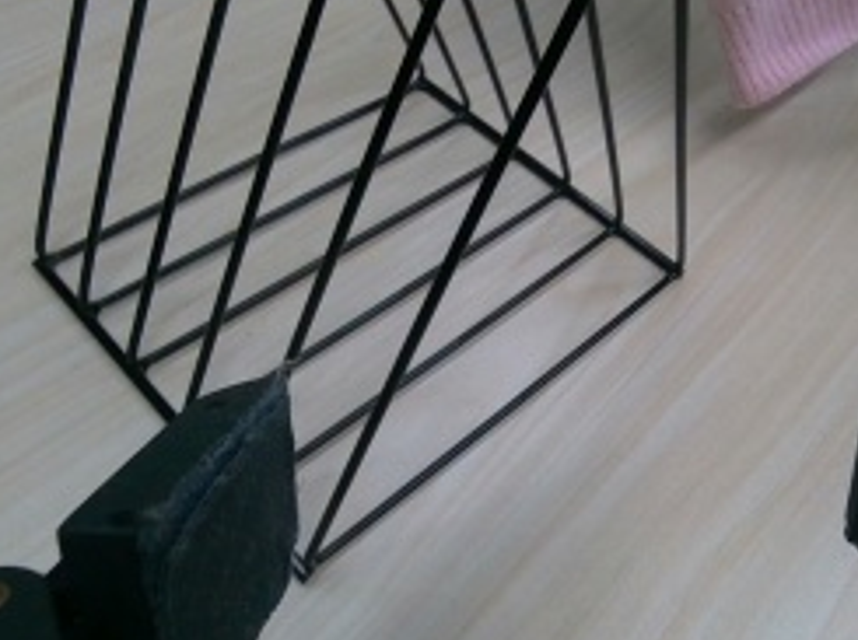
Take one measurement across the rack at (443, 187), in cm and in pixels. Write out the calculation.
Physical size: about 24.9 cm
Opposite edges: (36, 267), (681, 267)
Size in the image = 681 - 36 = 645 px
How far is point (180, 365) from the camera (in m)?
0.264
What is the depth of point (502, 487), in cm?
25.5
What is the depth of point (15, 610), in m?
0.060
